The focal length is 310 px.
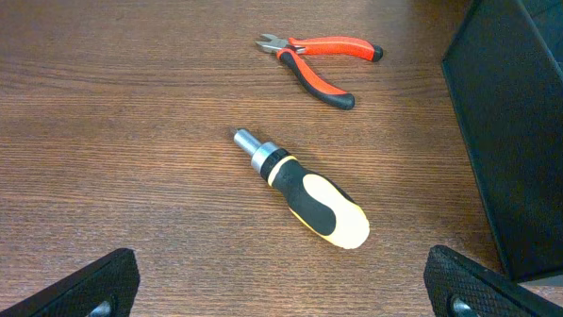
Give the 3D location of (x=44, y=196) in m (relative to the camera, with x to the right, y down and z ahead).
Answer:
(-0.168, 0.027, 0.216)

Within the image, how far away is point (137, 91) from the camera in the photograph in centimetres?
26.3

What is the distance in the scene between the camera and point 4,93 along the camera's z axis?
0.879 feet

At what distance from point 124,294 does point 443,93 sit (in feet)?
0.842

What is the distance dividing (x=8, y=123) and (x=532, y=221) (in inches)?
14.75

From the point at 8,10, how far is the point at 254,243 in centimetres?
37.4

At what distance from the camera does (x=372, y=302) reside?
6.88 inches

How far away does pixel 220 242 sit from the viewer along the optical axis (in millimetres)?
195

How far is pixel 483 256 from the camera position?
0.184 metres

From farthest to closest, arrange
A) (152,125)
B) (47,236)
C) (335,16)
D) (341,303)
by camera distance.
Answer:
(335,16) → (152,125) → (47,236) → (341,303)

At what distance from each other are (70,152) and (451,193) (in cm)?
28.0

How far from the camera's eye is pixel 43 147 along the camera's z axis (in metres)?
0.238

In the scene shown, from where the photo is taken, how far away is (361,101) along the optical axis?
0.248 m

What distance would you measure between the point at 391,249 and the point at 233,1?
11.22 inches

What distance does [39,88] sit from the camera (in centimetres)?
27.0

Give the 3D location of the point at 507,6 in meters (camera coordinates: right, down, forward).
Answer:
(0.146, -0.098, 0.193)

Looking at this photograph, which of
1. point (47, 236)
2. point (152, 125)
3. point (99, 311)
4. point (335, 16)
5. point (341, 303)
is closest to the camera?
point (99, 311)

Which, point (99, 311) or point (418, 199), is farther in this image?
point (418, 199)

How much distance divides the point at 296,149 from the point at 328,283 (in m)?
0.095

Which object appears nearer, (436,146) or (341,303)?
(341,303)

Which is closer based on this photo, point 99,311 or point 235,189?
point 99,311

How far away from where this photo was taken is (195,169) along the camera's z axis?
223 millimetres

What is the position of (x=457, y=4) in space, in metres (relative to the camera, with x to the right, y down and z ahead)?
(0.179, -0.157, 0.305)
